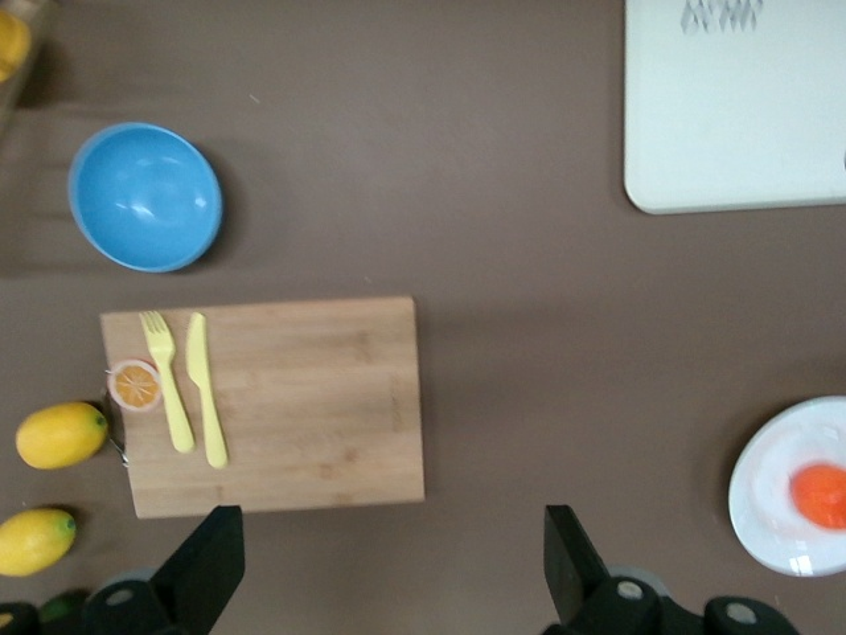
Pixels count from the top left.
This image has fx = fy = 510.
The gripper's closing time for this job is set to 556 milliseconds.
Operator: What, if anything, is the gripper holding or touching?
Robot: The gripper is open and is not holding anything.
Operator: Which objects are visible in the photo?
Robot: Bowl, wooden board, fork, knife, lemons, citrus slice, white plate with an orange-centred item, large white flat object
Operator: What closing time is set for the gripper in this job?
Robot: 556 milliseconds
Operator: How far should the end effector advance along its axis to be level with the board @ x=270, y=404? (in centimeters) Return JSON.
Robot: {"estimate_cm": 39.2}
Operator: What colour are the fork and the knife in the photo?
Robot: Pale yellow
Operator: does the tool need to go right to center on the board @ x=270, y=404
Return JSON.
Robot: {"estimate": false}
